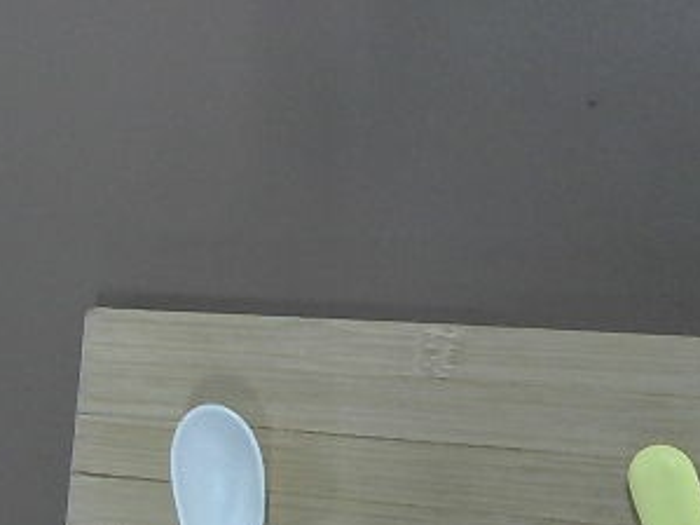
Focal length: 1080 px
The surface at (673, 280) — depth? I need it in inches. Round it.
about 15 in

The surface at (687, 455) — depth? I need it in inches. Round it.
about 14 in

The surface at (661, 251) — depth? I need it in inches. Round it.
about 15 in

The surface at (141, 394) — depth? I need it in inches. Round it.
about 17 in

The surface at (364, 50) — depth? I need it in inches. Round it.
about 17 in

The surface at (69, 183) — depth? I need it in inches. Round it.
about 18 in

